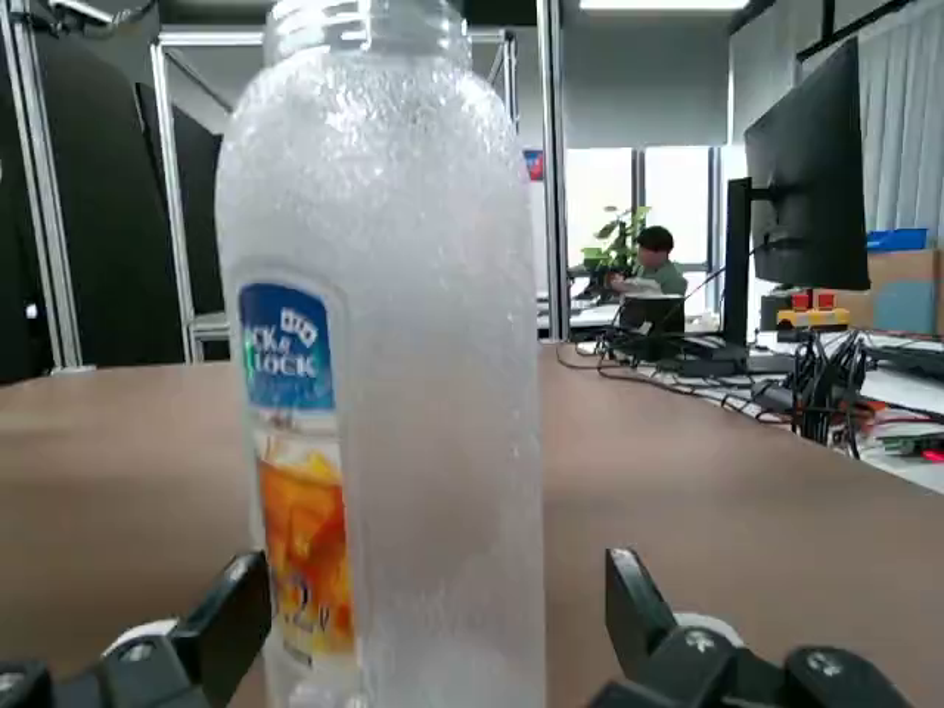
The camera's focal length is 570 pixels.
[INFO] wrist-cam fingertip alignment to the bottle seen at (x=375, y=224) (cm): 1.1 left and 8.5 up
